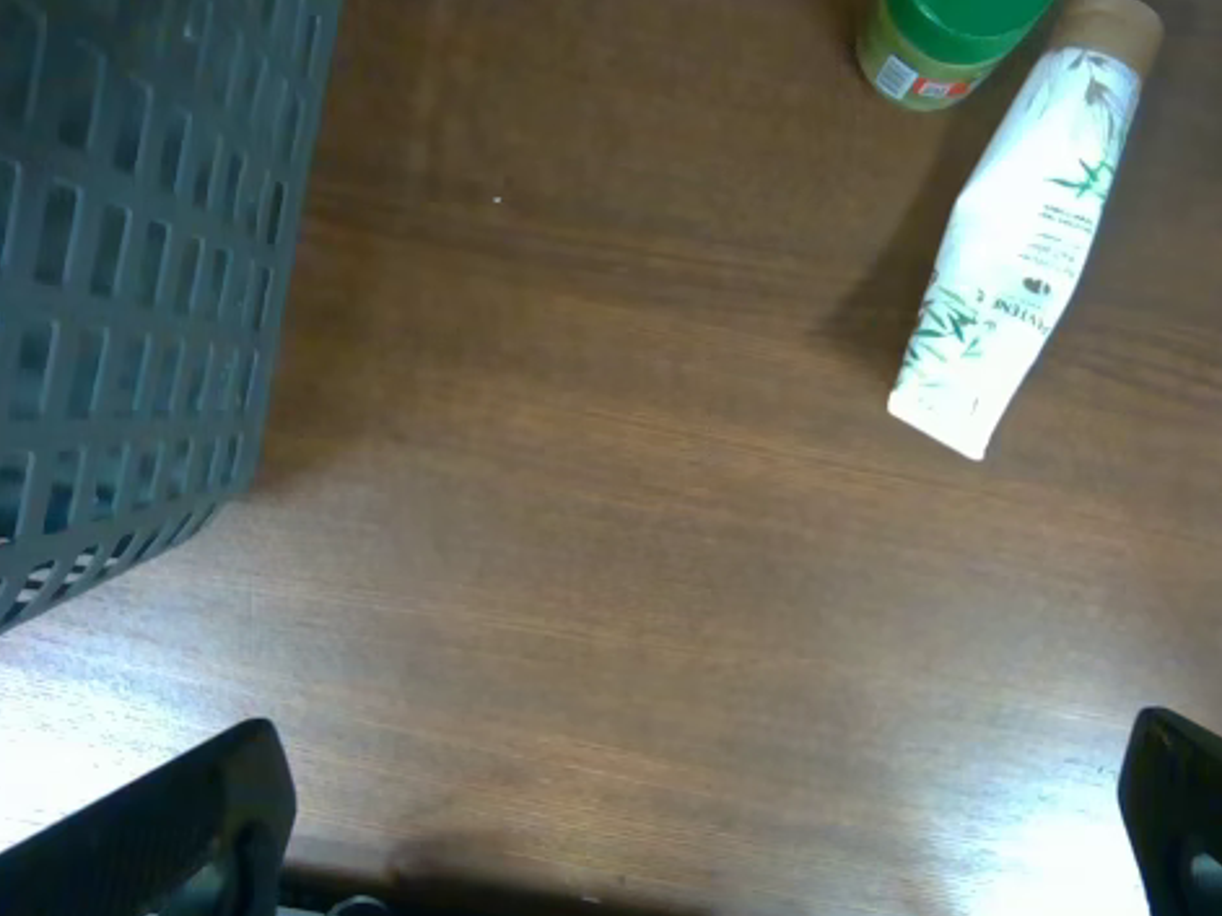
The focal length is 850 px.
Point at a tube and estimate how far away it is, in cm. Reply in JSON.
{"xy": [1036, 190], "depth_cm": 38.5}
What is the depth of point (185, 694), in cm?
41.4
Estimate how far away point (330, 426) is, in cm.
41.2
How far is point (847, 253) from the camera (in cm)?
41.8
